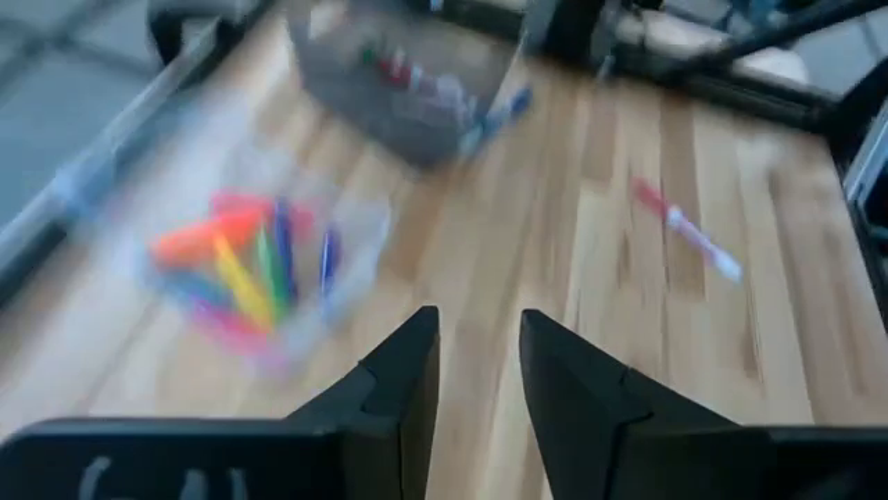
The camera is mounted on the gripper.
After a 0.8 metres push forward along its pointing axis, is the end effector still shy of the pink marker @ <668, 210>? Yes or no?
no
Should the end effector go left or right so it's aligned with the pink marker @ <668, 210>?
right
For alignment with the blue marker @ <282, 207>, is a rightward move of the end effector required? Yes or no?
no
Along the line the hand is pointing, how far ahead of the fingertips does the blue marker @ <282, 207> lie?
roughly 0.308 metres
